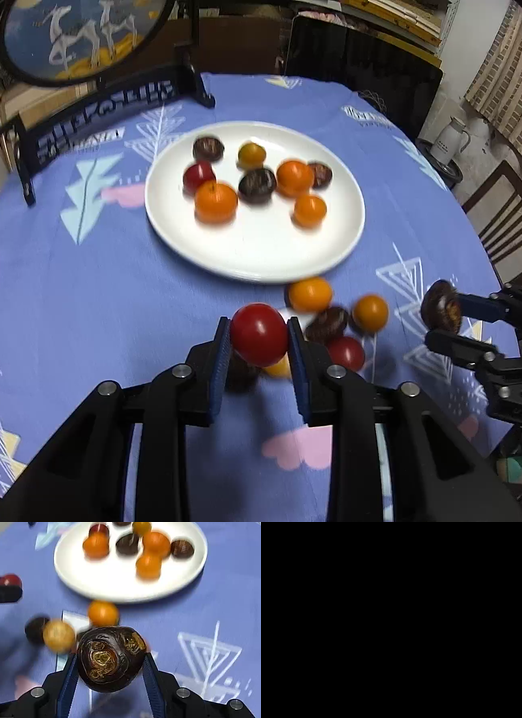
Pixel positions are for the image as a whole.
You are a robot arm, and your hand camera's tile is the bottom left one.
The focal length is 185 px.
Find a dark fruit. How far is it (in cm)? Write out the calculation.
Pixel: (110, 658)
Edge pixels: (77, 659), (144, 659)
Size in the image = 144 - 77 = 67 px
Actual size ≈ 4.1 cm
Depth = focal length × actual size / size in the image = 185 × 4.1 / 67 = 11.3 cm
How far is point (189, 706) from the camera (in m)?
0.064
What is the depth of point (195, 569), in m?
0.231
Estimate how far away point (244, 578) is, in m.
0.235
